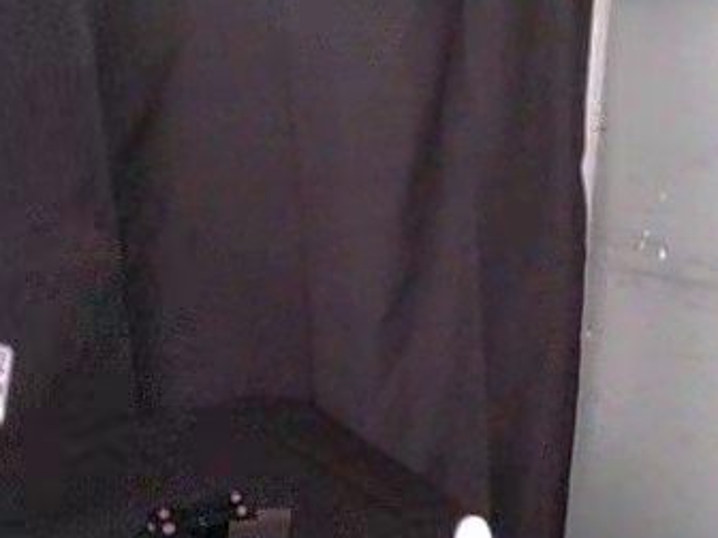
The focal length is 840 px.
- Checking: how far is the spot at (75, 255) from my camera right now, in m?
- 0.798 m.
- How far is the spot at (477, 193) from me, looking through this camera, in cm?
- 90.6 cm.
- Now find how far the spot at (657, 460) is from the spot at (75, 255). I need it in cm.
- 63.5 cm.
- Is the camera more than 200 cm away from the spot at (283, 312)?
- No.
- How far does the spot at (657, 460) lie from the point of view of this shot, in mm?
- 893 mm.
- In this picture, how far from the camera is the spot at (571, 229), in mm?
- 902 mm.
